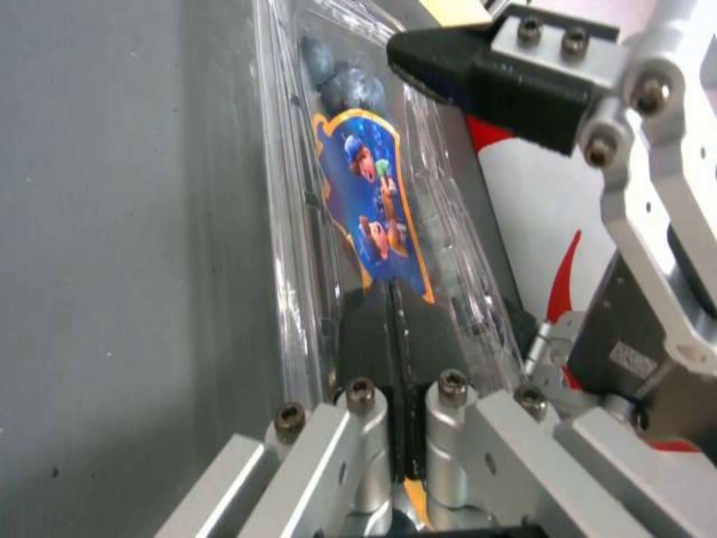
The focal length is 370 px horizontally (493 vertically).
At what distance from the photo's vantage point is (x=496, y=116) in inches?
3.26

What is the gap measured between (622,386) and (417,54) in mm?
109

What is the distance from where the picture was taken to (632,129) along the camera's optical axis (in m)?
0.066

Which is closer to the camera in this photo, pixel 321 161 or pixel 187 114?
pixel 187 114

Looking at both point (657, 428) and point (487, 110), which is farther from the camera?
point (657, 428)

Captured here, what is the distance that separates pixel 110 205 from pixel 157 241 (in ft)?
0.043

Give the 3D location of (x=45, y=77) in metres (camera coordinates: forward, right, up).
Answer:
(0.099, -0.084, 0.040)

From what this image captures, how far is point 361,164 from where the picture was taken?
0.510 feet

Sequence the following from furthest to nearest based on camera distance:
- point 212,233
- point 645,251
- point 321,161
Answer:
point 321,161
point 212,233
point 645,251

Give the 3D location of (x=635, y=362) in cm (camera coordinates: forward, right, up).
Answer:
(11.5, 9.1, -2.2)

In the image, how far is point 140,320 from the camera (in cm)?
9.2

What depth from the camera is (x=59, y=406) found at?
76 mm

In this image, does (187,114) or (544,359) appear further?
(544,359)

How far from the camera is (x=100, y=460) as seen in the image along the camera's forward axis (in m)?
0.078

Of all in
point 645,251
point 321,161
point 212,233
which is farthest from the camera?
point 321,161

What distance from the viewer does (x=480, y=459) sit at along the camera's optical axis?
0.258ft

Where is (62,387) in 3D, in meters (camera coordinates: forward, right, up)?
(0.078, -0.062, -0.019)

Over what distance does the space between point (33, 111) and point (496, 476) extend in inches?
5.11

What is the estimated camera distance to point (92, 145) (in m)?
0.100

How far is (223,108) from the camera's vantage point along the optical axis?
136mm

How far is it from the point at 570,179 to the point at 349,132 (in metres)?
0.169

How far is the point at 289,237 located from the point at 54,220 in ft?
0.222

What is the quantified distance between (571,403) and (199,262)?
146 mm
